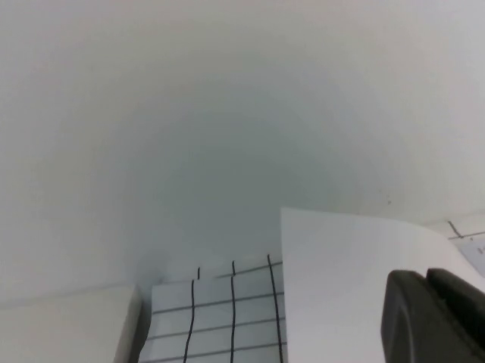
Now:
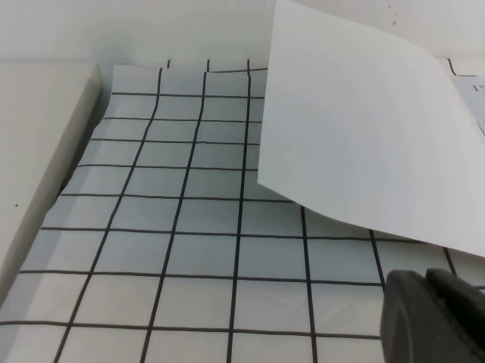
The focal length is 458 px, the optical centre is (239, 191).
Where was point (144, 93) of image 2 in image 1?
[180, 307]
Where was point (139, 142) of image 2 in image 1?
[182, 359]
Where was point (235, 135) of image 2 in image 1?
[268, 336]
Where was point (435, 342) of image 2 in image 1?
on the gripper
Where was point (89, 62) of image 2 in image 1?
[130, 285]
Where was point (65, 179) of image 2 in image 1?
out of view
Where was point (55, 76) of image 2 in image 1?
[101, 305]
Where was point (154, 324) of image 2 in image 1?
out of view
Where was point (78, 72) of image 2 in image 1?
[121, 297]
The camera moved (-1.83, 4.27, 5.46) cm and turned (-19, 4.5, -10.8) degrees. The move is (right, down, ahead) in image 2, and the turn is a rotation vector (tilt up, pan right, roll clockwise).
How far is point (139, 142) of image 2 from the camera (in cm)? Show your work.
Same point in image 1: (182, 359)
Lens distortion: small
With the camera's turn undone = (182, 359) rotated by (19, -4.5, 10.8) degrees = (134, 186)
Disparity in y = 186 - 142 = 44 px
Pixels from centre = 186 - 191 = -5 px
Depth = (focal length · move down - pixels from centre · move ahead) / disparity = (458 · 4.27 - (-5) · 5.46) / 44 = (1955.66 - (-27.3)) / 44 = 1982.96 / 44 = 45.1 cm
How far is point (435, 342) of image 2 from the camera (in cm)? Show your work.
Same point in image 1: it moves with the camera, so can't triangulate
Depth by eye ≈ 7.7 cm
